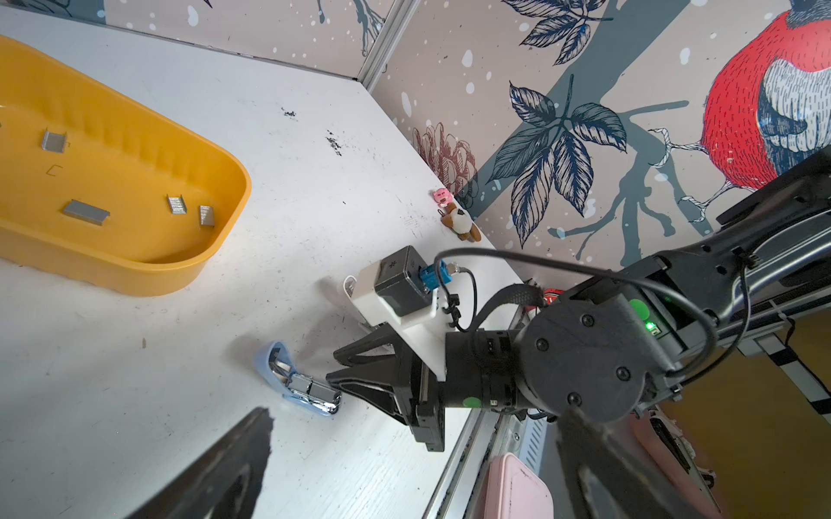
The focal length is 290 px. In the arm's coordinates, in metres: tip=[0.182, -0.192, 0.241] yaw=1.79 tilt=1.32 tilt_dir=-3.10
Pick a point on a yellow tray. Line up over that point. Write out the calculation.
Yellow tray: at (131, 159)
Going straight down, the gripper lands at: (241, 515)
Error right in the picture ≈ -0.220 m
Error up in the picture ≈ 0.264 m
Picture right, in the arm's axes = (cos(yaw), sin(yaw)) = (cos(1.79), sin(1.79)) = (-0.217, 0.976)
Picture up, in the arm's axes = (-sin(yaw), cos(yaw)) = (-0.976, -0.217)
Move = error right × picture right + error up × picture up = -0.220 × (-0.217, 0.976) + 0.264 × (-0.976, -0.217) = (-0.210, -0.272) m
Goal = tip + move = (0.182, -0.192) + (-0.210, -0.272) = (-0.028, -0.464) m
Distance to move = √((-0.210)² + (-0.272)²) = 0.344 m
Already lined up (within 0.02 m)? 0.344 ≥ 0.02, so no
